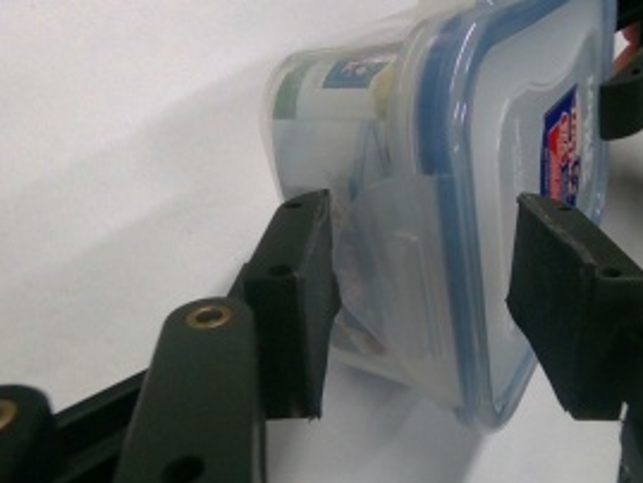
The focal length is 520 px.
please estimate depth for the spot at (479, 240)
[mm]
99mm.
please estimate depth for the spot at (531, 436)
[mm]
155mm.
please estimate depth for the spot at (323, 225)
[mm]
101mm.
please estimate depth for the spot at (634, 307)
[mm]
73mm.
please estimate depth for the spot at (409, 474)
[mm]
133mm.
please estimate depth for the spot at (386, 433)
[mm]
136mm.
